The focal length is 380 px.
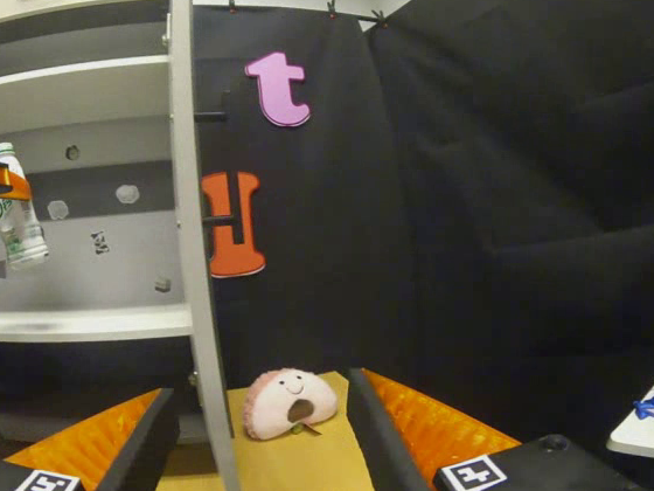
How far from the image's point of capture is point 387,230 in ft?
3.83

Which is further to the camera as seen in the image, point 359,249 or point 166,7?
point 359,249

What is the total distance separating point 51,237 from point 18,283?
15.6cm

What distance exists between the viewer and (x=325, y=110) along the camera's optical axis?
1.10 meters

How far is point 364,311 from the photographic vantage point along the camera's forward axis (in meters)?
1.15

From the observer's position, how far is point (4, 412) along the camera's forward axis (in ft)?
1.57

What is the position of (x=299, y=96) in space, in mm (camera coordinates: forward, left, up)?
(1073, 70, 522)

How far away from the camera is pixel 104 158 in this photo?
721 millimetres

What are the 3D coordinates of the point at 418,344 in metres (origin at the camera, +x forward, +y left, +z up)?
(1.205, -0.321, -0.376)

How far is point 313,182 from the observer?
3.543 feet

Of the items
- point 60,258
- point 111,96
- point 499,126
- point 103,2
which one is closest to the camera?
point 103,2

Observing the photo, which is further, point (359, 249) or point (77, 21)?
point (359, 249)

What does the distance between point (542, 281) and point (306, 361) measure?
2.380 feet

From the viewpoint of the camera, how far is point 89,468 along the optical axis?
0.241 feet

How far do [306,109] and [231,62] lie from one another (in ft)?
0.94

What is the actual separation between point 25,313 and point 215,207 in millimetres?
575

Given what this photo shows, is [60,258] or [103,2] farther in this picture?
[60,258]

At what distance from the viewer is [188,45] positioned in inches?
10.22

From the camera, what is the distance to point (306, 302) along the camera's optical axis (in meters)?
1.08

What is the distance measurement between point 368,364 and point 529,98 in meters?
1.00

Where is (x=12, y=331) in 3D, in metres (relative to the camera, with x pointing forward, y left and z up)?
(0.424, 0.489, -0.170)

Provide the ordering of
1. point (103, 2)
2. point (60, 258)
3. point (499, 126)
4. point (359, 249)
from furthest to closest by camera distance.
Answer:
point (359, 249), point (499, 126), point (60, 258), point (103, 2)

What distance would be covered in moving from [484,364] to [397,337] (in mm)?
317
